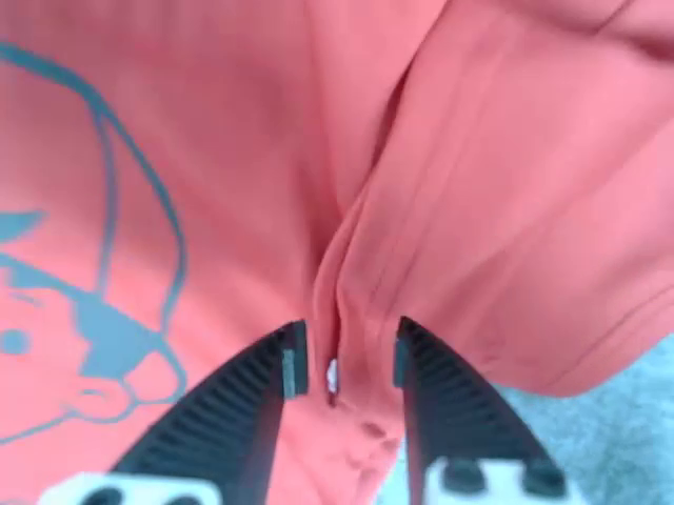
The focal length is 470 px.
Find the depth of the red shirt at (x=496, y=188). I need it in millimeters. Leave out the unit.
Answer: 122
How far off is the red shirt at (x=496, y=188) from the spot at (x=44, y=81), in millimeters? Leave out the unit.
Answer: 114
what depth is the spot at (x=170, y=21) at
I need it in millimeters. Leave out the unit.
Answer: 108
